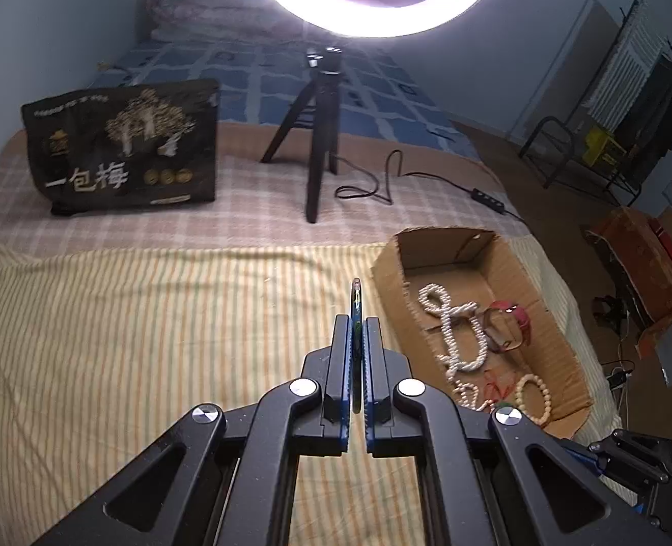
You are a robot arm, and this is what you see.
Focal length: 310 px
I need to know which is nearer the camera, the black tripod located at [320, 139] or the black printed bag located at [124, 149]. The black printed bag, it seems.
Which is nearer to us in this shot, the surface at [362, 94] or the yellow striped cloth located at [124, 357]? The yellow striped cloth located at [124, 357] is nearer.
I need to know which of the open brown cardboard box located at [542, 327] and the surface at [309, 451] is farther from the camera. The open brown cardboard box located at [542, 327], by depth.
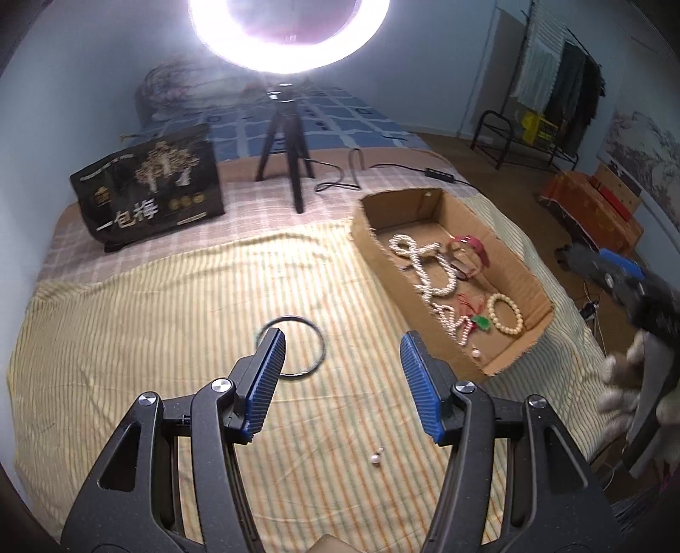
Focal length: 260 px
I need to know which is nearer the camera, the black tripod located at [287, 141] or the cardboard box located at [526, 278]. The cardboard box, it seems.
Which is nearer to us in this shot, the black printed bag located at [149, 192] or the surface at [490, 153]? The black printed bag located at [149, 192] is nearer.
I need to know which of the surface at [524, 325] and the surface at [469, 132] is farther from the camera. The surface at [469, 132], by depth.
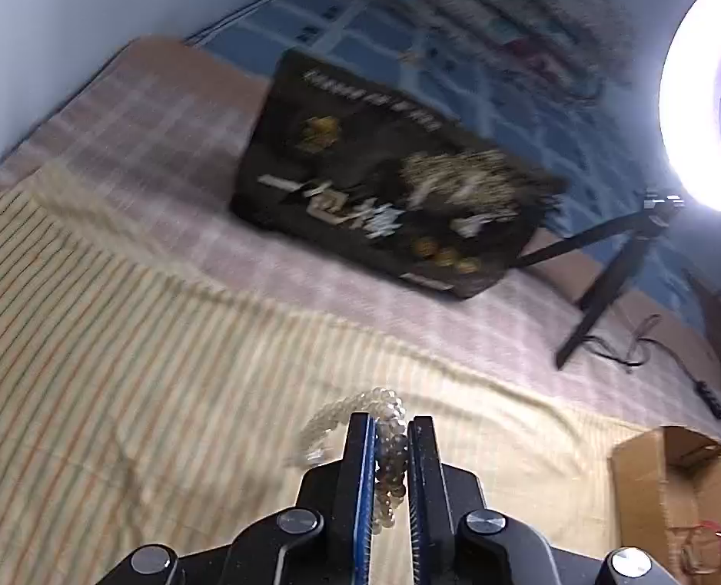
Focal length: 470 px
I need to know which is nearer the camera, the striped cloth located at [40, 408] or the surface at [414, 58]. The striped cloth located at [40, 408], it seems.
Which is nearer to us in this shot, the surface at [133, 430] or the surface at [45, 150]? The surface at [133, 430] is nearer.
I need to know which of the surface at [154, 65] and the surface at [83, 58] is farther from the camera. The surface at [154, 65], by depth.
